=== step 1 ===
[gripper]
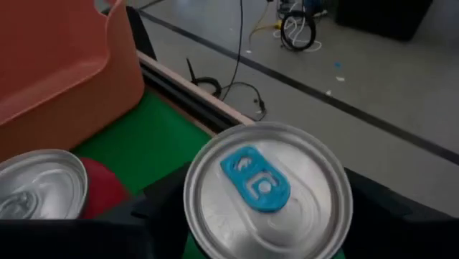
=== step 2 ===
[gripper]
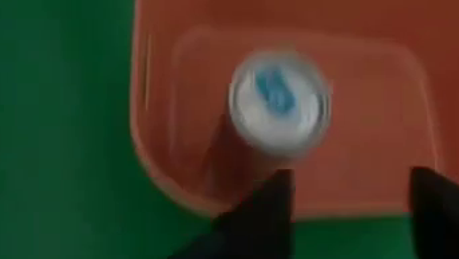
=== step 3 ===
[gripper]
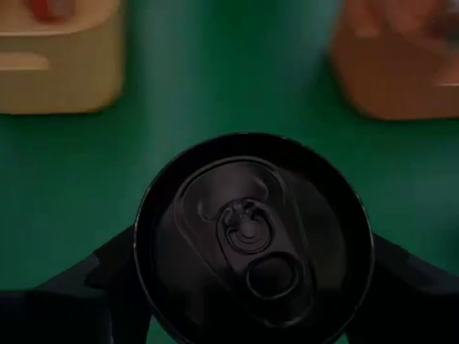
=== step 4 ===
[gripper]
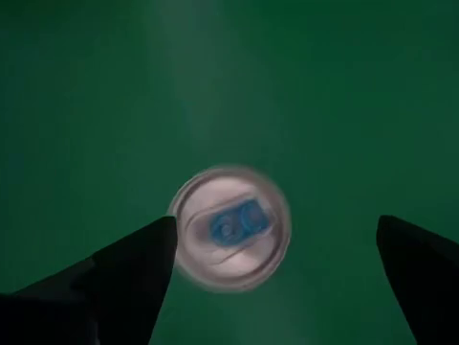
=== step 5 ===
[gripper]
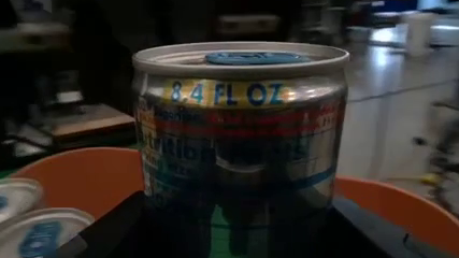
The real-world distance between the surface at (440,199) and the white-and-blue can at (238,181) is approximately 208.7 centimeters.
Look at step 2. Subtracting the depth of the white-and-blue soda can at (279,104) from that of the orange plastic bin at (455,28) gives 12.1 centimeters.
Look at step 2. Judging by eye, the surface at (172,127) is 33.6 centimeters from the camera.
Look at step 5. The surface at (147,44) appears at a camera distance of 16.4 centimeters.
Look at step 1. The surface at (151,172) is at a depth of 23.3 centimeters.
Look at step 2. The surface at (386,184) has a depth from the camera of 34.5 centimeters.
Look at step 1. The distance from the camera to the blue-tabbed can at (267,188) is 7.3 centimeters.
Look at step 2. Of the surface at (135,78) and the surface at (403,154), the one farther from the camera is the surface at (403,154).
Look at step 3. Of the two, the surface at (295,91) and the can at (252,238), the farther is the surface at (295,91).
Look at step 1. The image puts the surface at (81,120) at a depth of 23.6 centimeters.
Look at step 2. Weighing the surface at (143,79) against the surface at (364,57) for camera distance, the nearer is the surface at (143,79).
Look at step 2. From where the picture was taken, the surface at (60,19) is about 35.2 centimeters away.
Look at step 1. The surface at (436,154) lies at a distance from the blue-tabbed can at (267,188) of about 149.8 centimeters.
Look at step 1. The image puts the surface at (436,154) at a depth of 116.4 centimeters.
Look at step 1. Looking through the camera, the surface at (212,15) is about 229.9 centimeters away.
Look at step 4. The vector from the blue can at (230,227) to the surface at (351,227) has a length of 10.2 centimeters.
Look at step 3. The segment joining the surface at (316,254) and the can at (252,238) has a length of 1.7 centimeters.
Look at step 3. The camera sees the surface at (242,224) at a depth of 8.1 centimeters.
